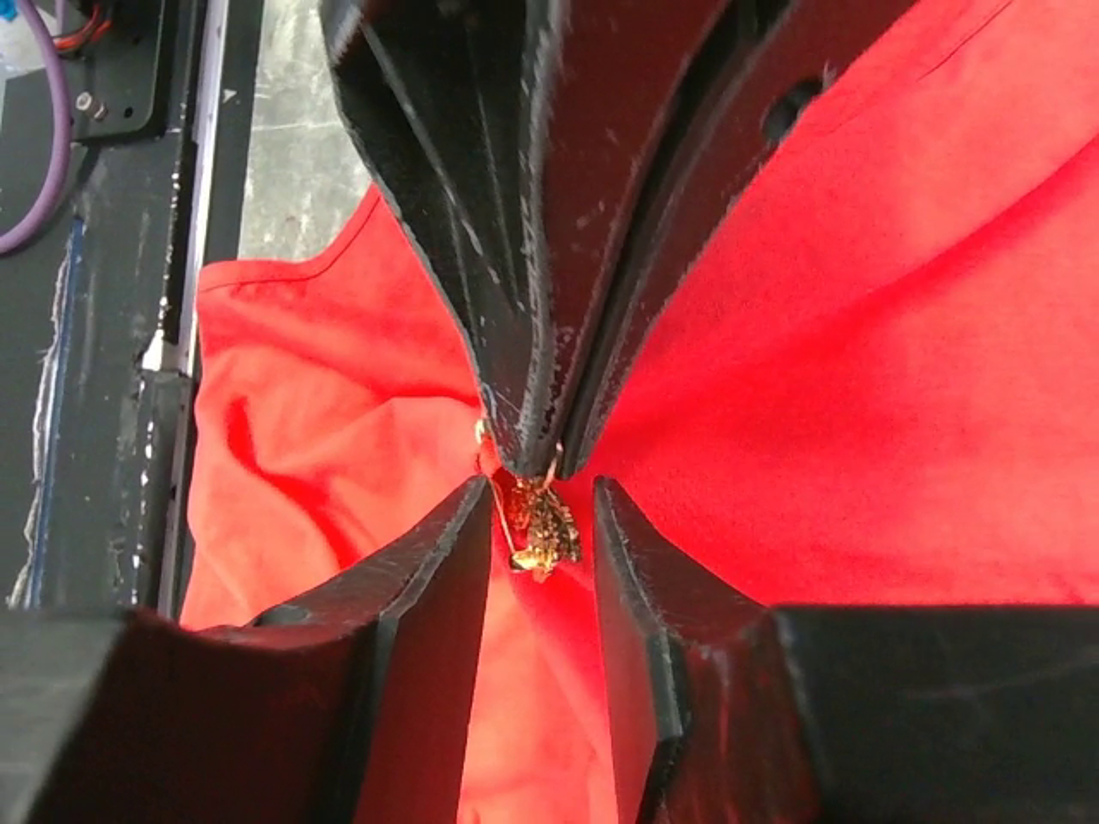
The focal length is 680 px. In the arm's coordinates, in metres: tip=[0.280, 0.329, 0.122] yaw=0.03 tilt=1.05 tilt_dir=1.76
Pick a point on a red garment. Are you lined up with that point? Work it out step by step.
Red garment: at (856, 419)
Where the gripper would land if lowered vertically: (539, 492)
Gap right in the picture ≈ 0.079 m
Gap up in the picture ≈ 0.028 m
Picture right, in the arm's axes = (cos(yaw), sin(yaw)) = (cos(0.03), sin(0.03)) = (1.000, 0.030)
Picture up, in the arm's axes = (-sin(yaw), cos(yaw)) = (-0.030, 1.000)
Move = gap right · picture right + gap up · picture up = 0.079 · (1.000, 0.030) + 0.028 · (-0.030, 1.000) = (0.078, 0.030) m
Target = tip + move = (0.280, 0.329) + (0.078, 0.030) = (0.358, 0.359) m
Length of the move = √(0.078² + 0.030²) = 0.084 m
Lined up (within 0.02 m)? 0.084 ≥ 0.02, so no
